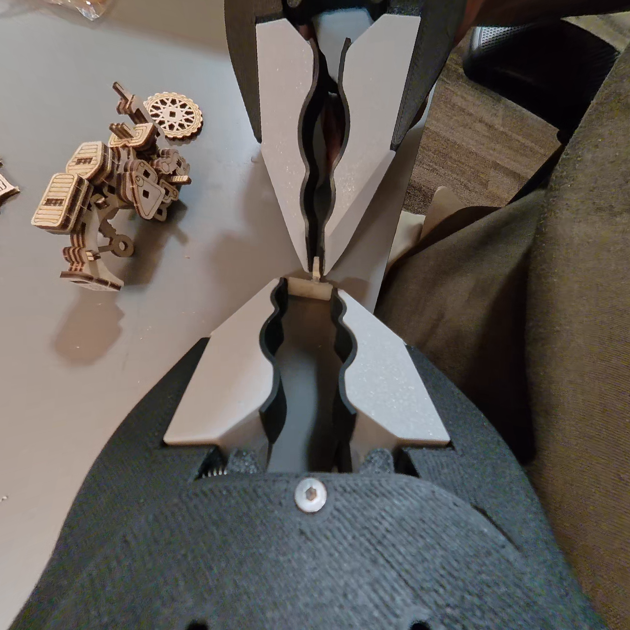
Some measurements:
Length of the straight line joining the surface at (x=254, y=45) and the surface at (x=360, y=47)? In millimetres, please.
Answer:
43
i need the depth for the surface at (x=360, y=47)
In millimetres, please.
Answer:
99
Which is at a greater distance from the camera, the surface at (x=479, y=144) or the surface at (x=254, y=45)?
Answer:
surface at (x=479, y=144)
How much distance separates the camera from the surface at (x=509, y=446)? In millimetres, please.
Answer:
111
